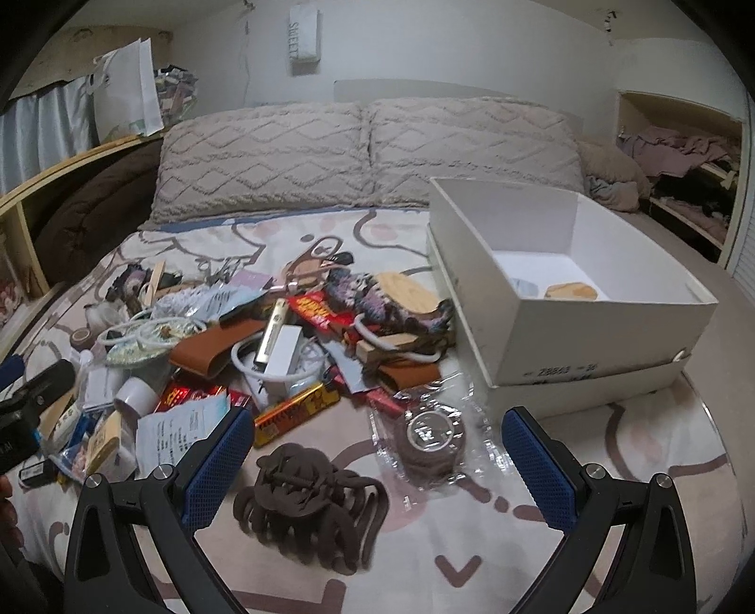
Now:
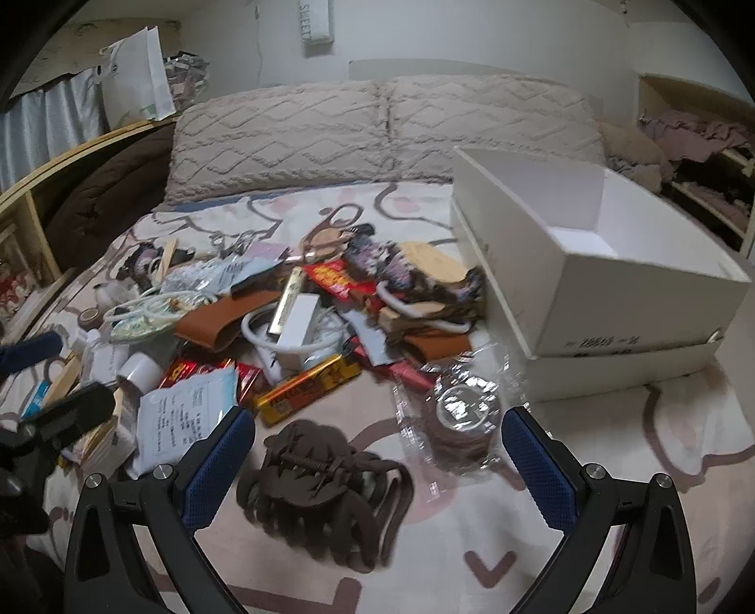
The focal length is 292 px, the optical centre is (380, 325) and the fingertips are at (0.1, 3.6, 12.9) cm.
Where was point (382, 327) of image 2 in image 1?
[359, 358]
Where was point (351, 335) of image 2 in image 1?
[331, 364]
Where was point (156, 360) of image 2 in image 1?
[150, 384]
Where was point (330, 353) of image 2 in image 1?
[312, 381]
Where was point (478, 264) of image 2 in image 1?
[448, 296]
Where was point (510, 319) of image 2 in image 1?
[475, 350]
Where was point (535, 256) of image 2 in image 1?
[495, 296]
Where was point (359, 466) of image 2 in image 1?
[340, 483]
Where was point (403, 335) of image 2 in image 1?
[378, 365]
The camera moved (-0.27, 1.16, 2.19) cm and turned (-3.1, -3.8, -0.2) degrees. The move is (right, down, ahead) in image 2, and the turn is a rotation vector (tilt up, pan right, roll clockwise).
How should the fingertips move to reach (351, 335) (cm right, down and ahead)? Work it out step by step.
Match in image 1: (331, 364)
Lens distortion: small
Corrected for the turn = (331, 364) rotated by (3.1, 3.8, 0.2) degrees = (351, 348)
Disparity in y = 348 - 335 = 13 px
Pixels from centre = 348 - 325 = 23 px
Depth = (focal length * move down - pixels from centre * move ahead) / disparity = (292 * 1.16 - 23 * 2.19) / 13 = (338.72 - 50.37) / 13 = 288.35 / 13 = 22.2 cm
Right of the camera = (x - centre x) * depth / focal length = (351 - 380) * 22.2 / 292 = -2.2 cm
Down from the camera = (y - centre y) * depth / focal length = (335 - 325) * 22.2 / 292 = 0.8 cm
From the fingertips = (right, down, depth) - fingertips = (-2.2, 0.8, 22.2) - (0.1, 3.6, 12.9) = (-2.3, -2.8, 9.3) cm
Is that point where the fingertips would close? no
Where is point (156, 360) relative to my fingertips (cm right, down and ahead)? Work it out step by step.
Match in image 1: (150, 384)
Lens distortion: too large to triangulate
Depth ~ 19.5 cm
Right of the camera ~ -19.2 cm
Down from the camera ~ 3.0 cm
From the fingertips = (right, down, depth) - fingertips = (-19.2, 3.0, 19.5) - (0.1, 3.6, 12.9) = (-19.3, -0.6, 6.6) cm
Is that point where the fingertips would close? no
